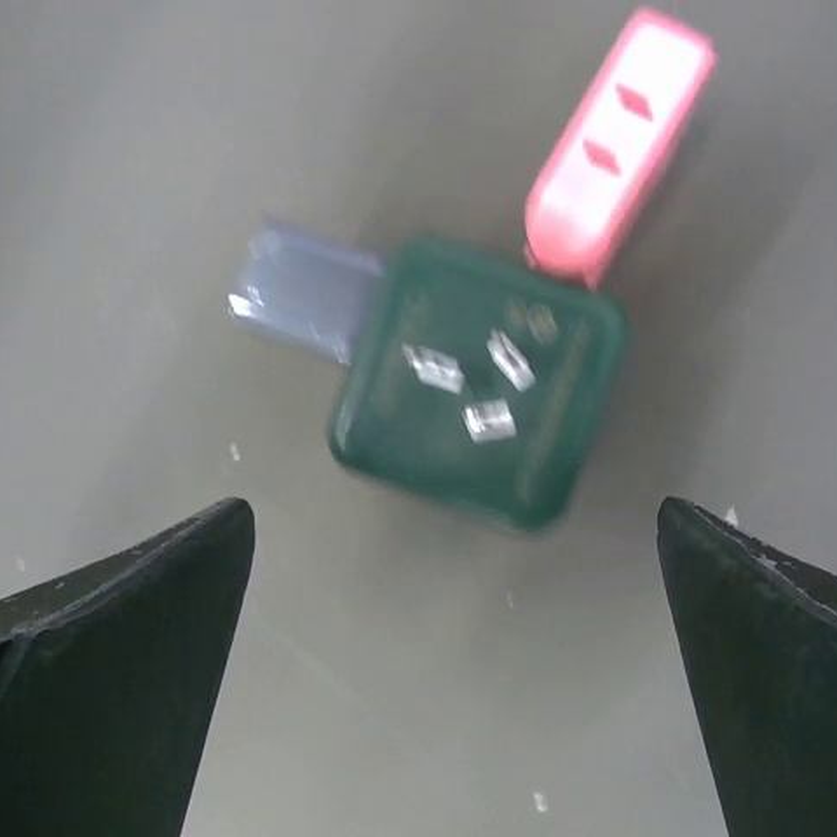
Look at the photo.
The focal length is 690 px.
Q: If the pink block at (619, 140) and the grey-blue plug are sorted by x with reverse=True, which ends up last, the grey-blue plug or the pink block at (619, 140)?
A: The grey-blue plug
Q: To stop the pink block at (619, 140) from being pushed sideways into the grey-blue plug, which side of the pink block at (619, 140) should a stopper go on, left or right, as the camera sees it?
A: Left
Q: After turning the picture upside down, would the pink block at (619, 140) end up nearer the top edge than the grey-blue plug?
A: No
